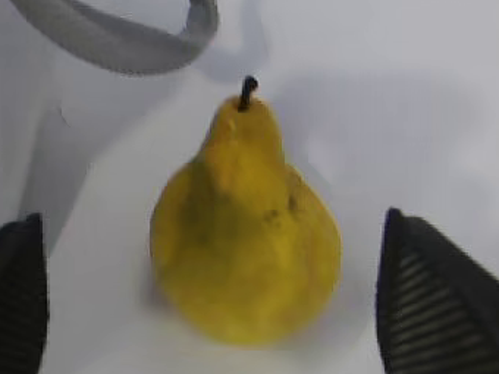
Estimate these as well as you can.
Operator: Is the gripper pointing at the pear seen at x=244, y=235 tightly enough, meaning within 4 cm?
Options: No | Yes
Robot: No
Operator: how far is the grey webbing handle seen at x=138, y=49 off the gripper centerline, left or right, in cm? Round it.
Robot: left 2 cm
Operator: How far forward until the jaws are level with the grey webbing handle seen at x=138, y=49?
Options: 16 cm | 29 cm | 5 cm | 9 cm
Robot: 9 cm
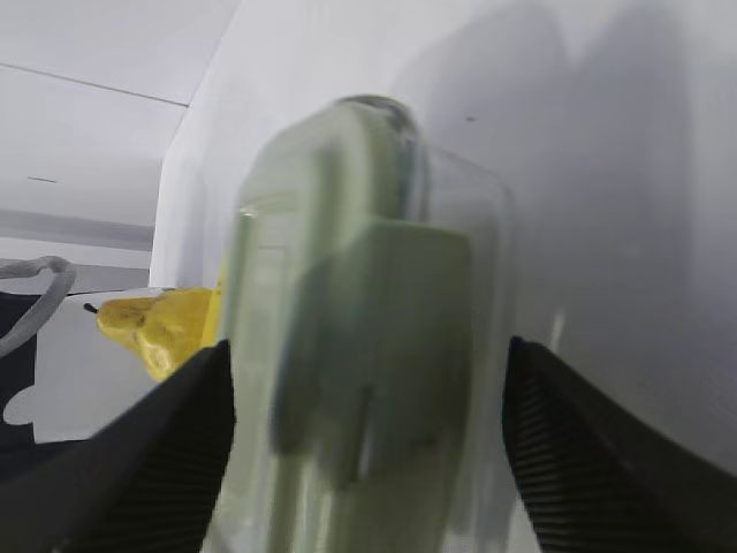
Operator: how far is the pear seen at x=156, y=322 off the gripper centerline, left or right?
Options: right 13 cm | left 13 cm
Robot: left 13 cm
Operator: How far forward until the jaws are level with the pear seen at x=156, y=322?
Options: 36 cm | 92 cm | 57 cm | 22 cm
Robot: 22 cm
